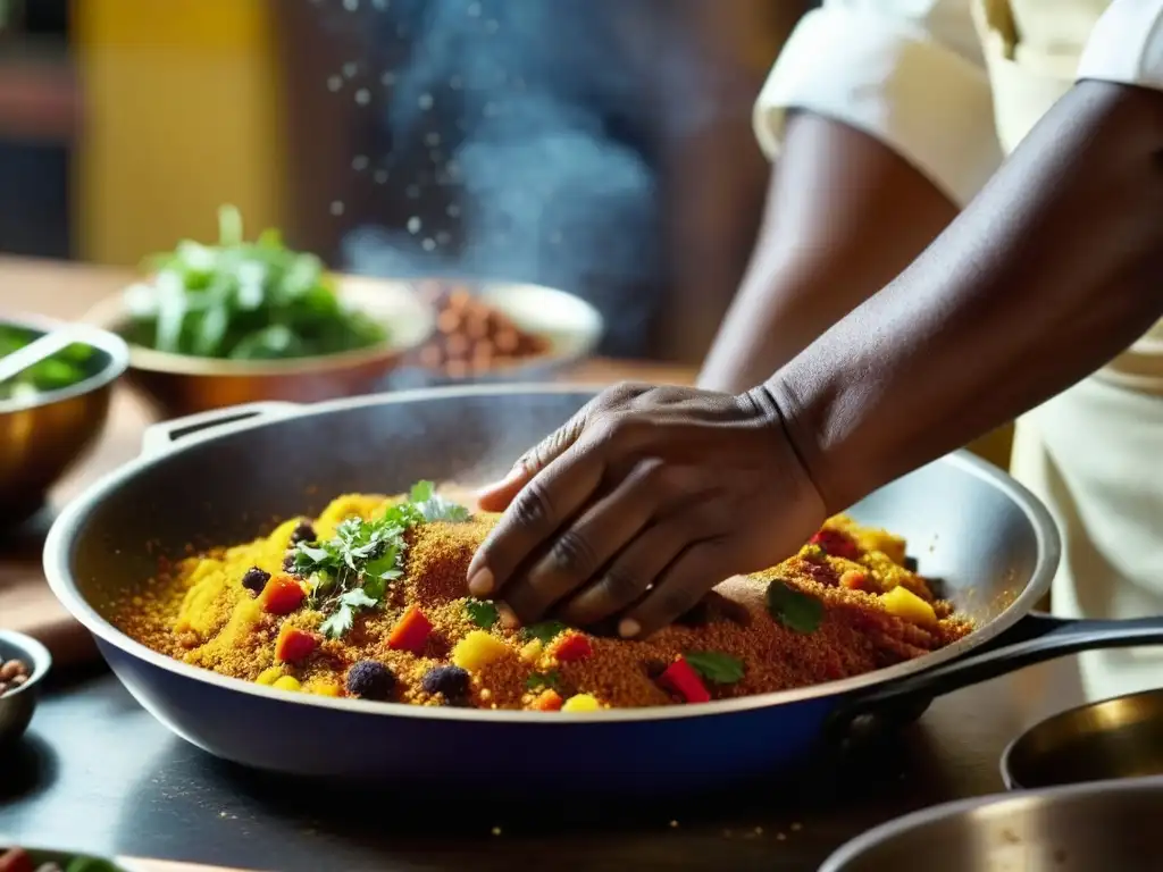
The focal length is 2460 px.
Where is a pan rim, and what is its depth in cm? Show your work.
Position in the image: (532, 718)
Opposite edges: (43, 564), (1027, 613)
Size in the image = √((1027 − 43)² + (613 − 564)²) = 985 px
Real size ≈ 39.1 cm
Depth = focal length × real size / size in the image = 2460 × 39.1 / 985 = 97.7 cm
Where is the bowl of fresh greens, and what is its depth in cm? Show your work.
Position in the image: (257, 325)
Opposite edges: (90, 318), (432, 328)
Size in the image = √((432 − 90)² + (328 − 318)²) = 342 px
Real size ≈ 21.6 cm
Depth = focal length × real size / size in the image = 2460 × 21.6 / 342 = 155.4 cm
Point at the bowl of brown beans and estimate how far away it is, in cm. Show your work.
Position in the image: (504, 330)
Opposite edges: (415, 351), (602, 328)
Size in the image = √((602 − 415)² + (351 − 328)²) = 188 px
Real size ≈ 12.2 cm
Depth = focal length × real size / size in the image = 2460 × 12.2 / 188 = 159.6 cm
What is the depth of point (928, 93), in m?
1.311
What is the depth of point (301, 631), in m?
1.004
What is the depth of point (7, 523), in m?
1.272
